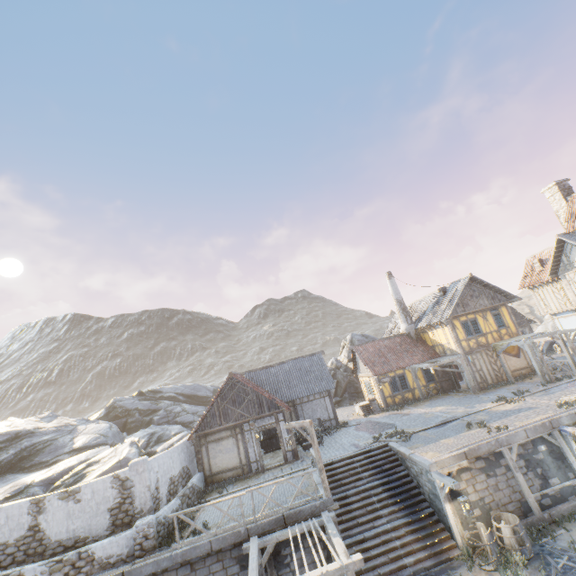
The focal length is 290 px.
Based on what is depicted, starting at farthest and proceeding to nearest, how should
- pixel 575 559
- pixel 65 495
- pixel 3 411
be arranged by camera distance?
pixel 3 411 → pixel 65 495 → pixel 575 559

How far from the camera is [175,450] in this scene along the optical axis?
15492 mm

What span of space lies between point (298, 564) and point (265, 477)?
5.41 metres

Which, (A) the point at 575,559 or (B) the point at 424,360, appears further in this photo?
(B) the point at 424,360

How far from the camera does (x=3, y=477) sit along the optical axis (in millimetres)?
18281

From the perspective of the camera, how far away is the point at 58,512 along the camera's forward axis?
38.7 ft

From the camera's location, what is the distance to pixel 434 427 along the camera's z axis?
17.0m

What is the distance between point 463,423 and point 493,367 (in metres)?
9.37

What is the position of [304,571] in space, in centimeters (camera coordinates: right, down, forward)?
(63, 1067, 1086)

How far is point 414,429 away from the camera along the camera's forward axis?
57.0 feet

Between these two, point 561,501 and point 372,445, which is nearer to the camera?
point 561,501

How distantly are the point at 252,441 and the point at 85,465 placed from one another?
1010 centimetres

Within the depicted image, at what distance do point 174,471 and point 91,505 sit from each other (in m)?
3.67

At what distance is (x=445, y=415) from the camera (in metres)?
18.5

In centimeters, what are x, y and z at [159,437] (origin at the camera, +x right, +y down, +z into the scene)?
(-1143, 1336, 2567)

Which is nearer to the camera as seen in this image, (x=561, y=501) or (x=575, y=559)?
(x=575, y=559)

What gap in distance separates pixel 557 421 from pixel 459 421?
177 inches

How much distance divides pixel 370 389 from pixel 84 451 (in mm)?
23509

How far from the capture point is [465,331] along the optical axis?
2359 centimetres

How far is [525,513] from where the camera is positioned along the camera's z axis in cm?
1200

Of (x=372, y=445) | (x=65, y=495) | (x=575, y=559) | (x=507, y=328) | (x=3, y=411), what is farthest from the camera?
(x=3, y=411)

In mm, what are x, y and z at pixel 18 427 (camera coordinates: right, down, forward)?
(-21921, 11308, 23422)

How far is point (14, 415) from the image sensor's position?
76.9 m
